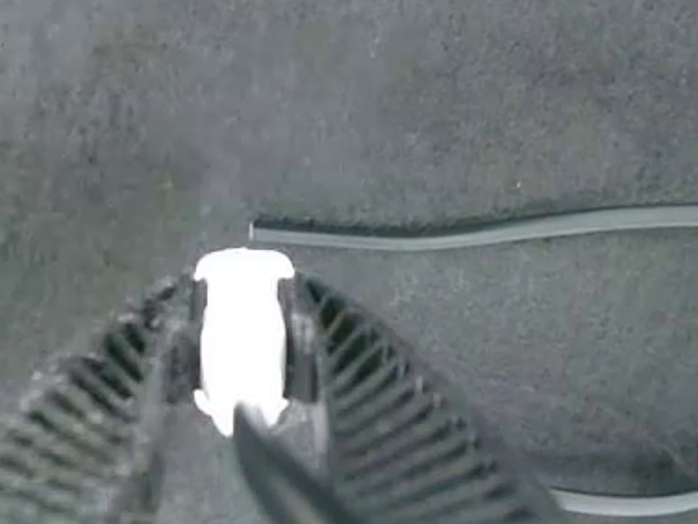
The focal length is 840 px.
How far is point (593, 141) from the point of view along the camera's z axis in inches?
7.29

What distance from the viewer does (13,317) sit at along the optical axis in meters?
0.184

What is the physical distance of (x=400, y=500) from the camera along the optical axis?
8.8 centimetres

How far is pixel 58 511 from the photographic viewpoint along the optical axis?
84mm

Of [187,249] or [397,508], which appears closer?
[397,508]

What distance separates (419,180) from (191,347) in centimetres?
8.1

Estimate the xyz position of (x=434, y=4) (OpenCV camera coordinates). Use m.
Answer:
(0.018, -0.053, 0.172)

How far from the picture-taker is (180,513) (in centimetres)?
20.4

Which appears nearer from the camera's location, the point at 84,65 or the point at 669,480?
the point at 84,65

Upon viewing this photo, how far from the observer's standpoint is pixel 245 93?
0.173 meters

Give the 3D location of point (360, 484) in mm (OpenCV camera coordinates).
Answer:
(1, 23, 90)

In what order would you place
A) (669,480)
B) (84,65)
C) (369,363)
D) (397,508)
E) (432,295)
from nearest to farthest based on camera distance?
1. (397,508)
2. (369,363)
3. (84,65)
4. (432,295)
5. (669,480)

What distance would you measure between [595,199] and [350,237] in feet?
0.179

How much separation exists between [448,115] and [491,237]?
0.096ft

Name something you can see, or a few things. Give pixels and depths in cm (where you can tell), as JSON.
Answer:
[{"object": "thin black cable", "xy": [541, 226]}, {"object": "small white plug", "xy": [247, 358], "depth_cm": 12.0}]

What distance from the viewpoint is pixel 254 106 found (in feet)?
0.572

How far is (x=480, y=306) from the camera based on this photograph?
0.195 meters

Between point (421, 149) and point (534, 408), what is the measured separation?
0.225 feet
